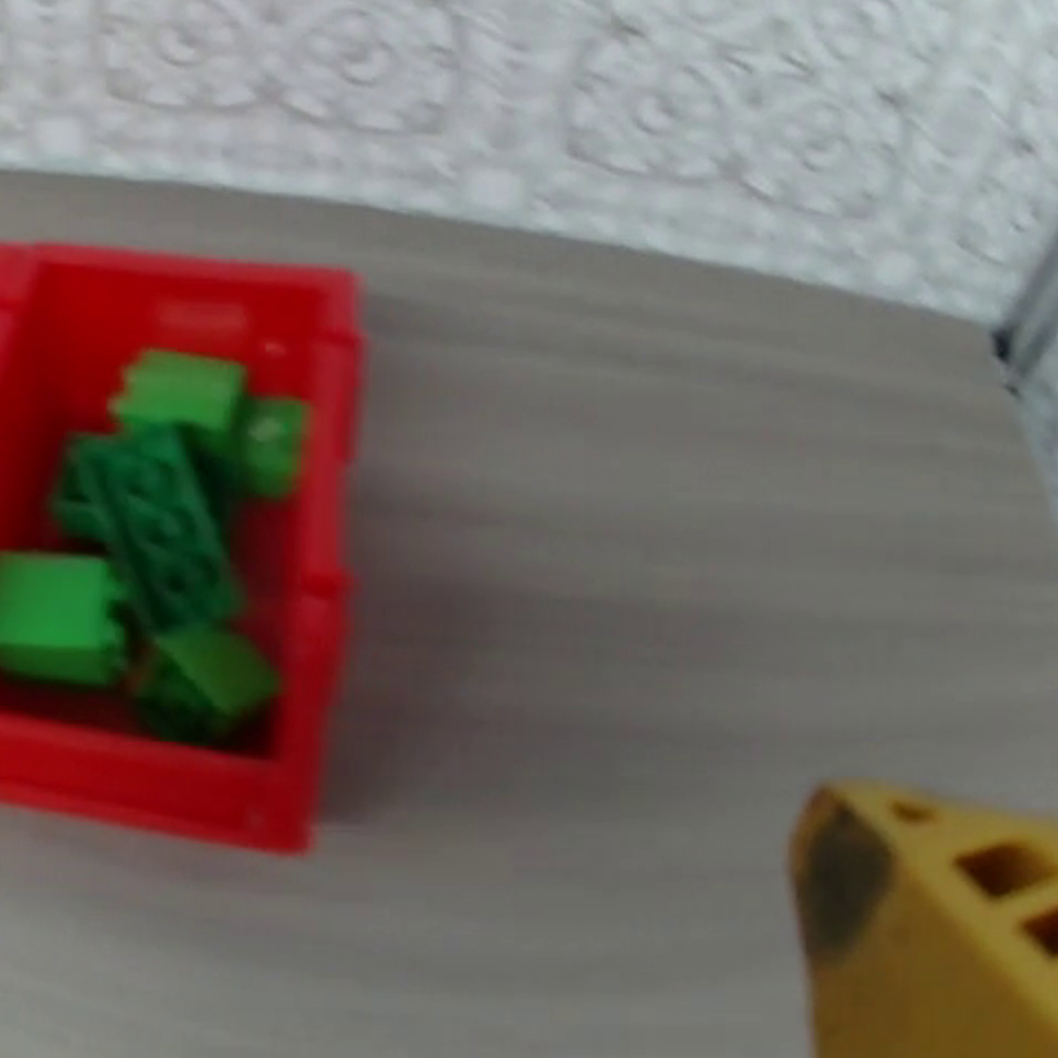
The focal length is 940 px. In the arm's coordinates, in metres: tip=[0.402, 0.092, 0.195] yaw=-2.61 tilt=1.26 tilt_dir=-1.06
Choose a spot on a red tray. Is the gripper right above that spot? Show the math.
Red tray: at (189, 295)
Where the gripper would land: (367, 1013)
Error right in the picture ≈ -0.068 m
Error up in the picture ≈ 0.213 m
Picture right, in the arm's axes = (cos(yaw), sin(yaw)) = (cos(-2.61), sin(-2.61)) = (-0.862, -0.507)
Picture up, in the arm's axes = (-sin(yaw), cos(yaw)) = (0.507, -0.862)
Move = error right * picture right + error up * picture up = -0.068 * (-0.862, -0.507) + 0.213 * (0.507, -0.862) = (0.167, -0.149) m
New position = tip + move = (0.402, 0.092) + (0.167, -0.149) = (0.569, -0.057) m
Distance to move = sqrt(0.167^2 + (-0.149)^2) = 0.224 m
Lined up (within 0.02 m)? 0.224 >= 0.02, so no
